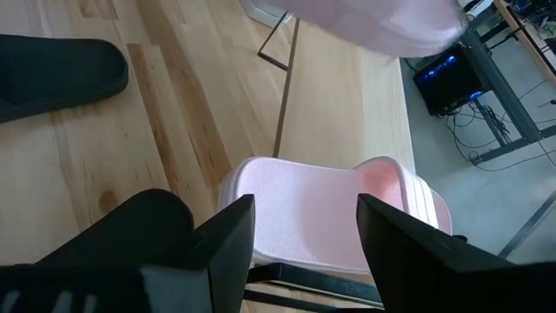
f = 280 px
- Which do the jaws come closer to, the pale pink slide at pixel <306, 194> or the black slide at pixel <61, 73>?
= pale pink slide
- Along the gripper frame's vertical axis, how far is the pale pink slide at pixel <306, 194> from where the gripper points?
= 45 mm down
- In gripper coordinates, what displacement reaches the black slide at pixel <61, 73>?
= 253 mm left, 36 mm up, 219 mm forward
